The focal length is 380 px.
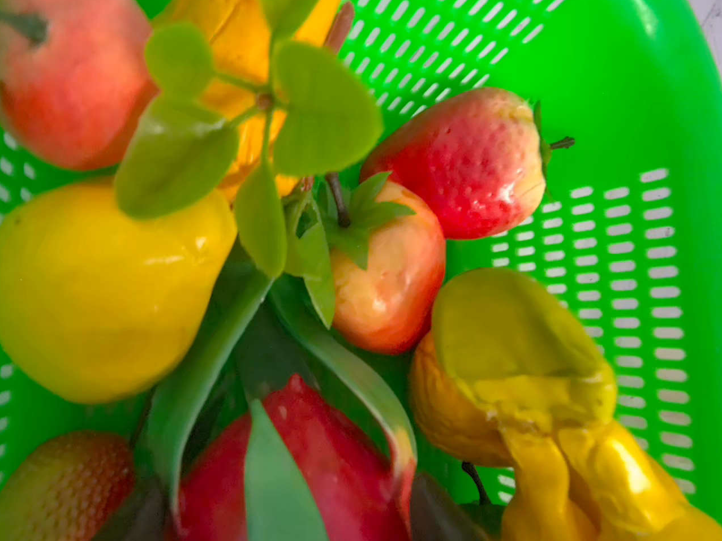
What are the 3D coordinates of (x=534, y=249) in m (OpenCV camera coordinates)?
(0.077, -0.009, 0.196)

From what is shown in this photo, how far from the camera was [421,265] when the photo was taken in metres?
0.141

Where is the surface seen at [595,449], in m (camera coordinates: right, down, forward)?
(0.055, 0.041, 0.104)

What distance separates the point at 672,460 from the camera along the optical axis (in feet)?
0.520

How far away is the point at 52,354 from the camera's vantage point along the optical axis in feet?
0.246

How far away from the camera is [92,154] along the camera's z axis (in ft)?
0.310

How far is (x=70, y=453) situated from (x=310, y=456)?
0.080 meters

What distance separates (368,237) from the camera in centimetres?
13.7

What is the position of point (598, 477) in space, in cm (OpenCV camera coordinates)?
(5.6, 4.7, 10.3)

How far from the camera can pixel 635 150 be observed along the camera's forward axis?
0.171 m

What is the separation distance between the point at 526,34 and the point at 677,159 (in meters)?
0.070

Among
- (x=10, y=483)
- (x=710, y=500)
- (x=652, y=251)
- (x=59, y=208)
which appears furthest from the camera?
(x=652, y=251)

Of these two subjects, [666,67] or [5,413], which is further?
[666,67]

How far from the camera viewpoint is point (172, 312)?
8.3 cm

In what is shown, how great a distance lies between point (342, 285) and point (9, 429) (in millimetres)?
116

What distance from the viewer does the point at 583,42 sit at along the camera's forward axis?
161 millimetres

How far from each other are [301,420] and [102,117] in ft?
0.289

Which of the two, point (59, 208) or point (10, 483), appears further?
point (10, 483)

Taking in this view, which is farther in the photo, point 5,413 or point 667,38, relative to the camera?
point 667,38

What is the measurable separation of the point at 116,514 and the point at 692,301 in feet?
0.631

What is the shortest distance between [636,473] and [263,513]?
0.292 feet

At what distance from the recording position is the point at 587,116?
0.570 ft

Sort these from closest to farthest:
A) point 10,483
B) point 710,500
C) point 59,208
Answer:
1. point 59,208
2. point 10,483
3. point 710,500
